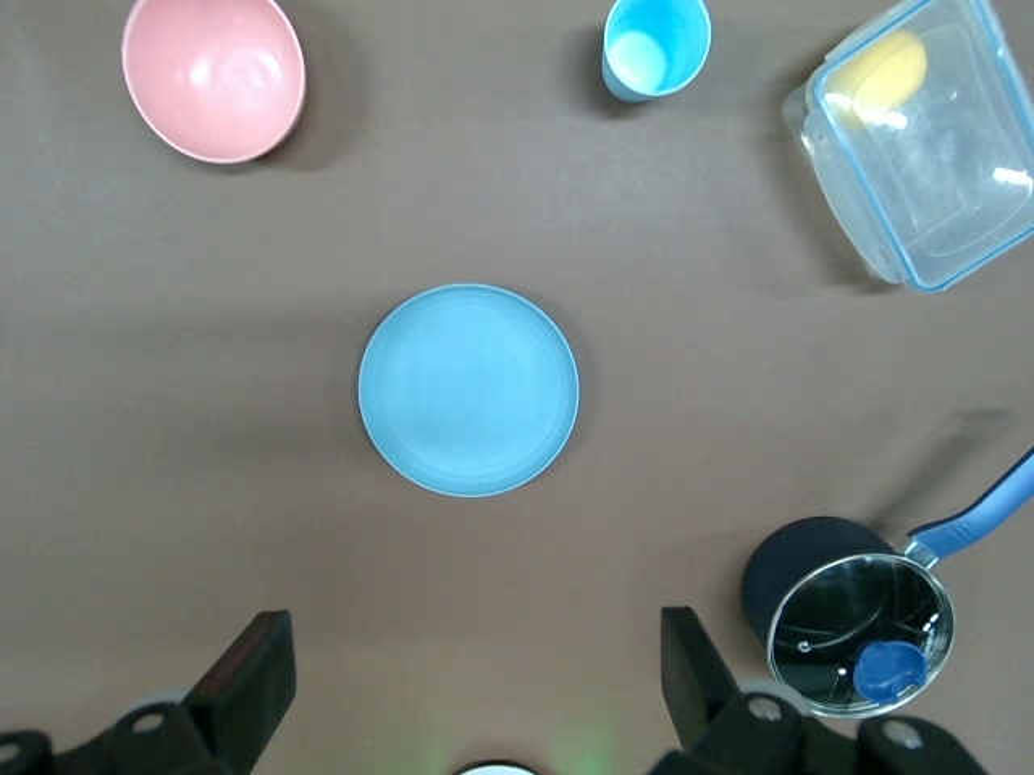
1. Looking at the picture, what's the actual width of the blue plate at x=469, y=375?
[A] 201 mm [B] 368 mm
[A]
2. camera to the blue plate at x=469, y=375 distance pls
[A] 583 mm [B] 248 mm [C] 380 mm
[A]
